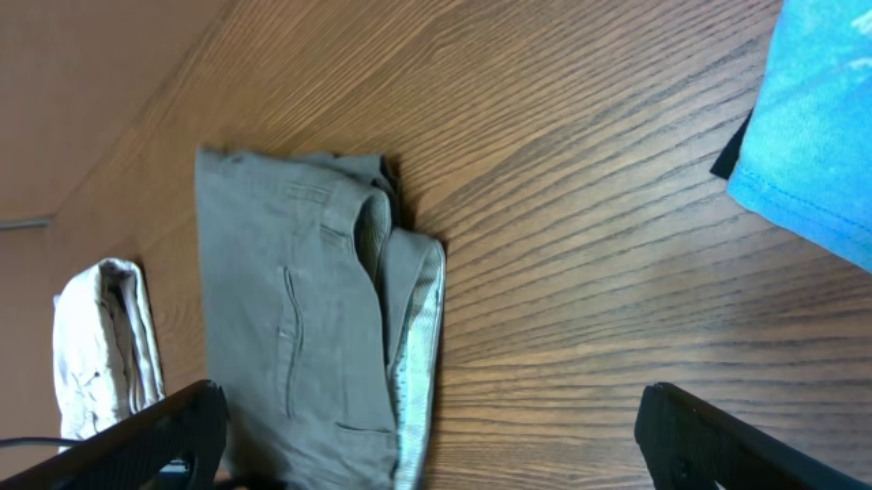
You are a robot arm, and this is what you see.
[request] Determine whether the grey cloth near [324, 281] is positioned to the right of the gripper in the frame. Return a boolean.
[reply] False
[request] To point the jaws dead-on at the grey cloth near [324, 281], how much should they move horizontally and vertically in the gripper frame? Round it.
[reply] Left 8 cm, down 9 cm
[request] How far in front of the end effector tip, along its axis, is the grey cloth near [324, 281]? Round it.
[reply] 21 cm
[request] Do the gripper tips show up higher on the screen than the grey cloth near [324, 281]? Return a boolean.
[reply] False
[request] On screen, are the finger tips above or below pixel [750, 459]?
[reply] Above
